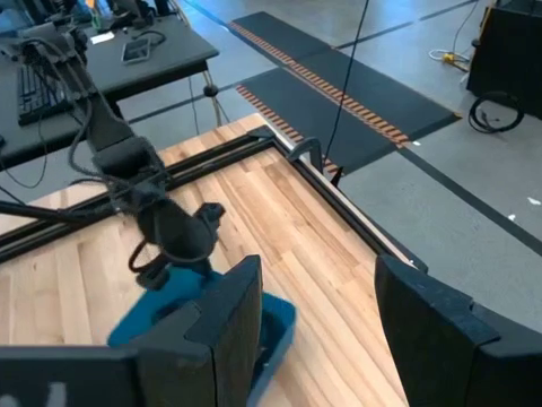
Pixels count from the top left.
depth order pixel (x=52, y=35) vs the keyboard seen at (x=37, y=91) - farther: keyboard seen at (x=37, y=91)
depth reading for pixel (x=99, y=59) (centimeters): 121.7
sensor-to-pixel (x=185, y=44) distance (centimeters): 121.9
pixel (x=37, y=210) camera depth (centimeters): 80.4
